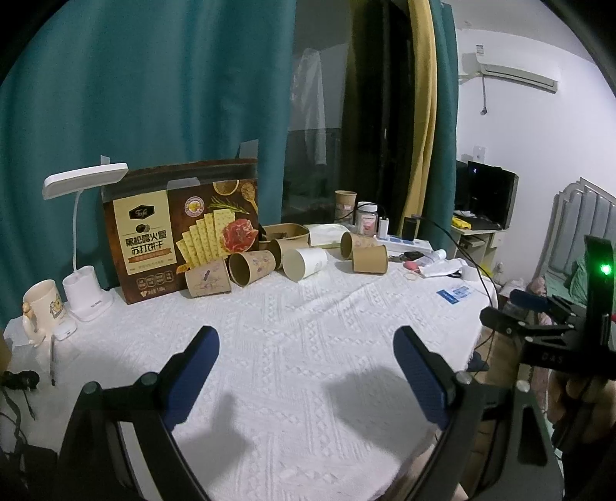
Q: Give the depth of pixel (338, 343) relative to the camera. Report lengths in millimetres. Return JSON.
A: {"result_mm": 355}
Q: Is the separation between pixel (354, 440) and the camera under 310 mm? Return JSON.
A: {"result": true}
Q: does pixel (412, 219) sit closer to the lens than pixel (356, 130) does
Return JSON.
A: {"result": true}
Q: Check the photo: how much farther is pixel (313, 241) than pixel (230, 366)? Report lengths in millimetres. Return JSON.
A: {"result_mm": 355}
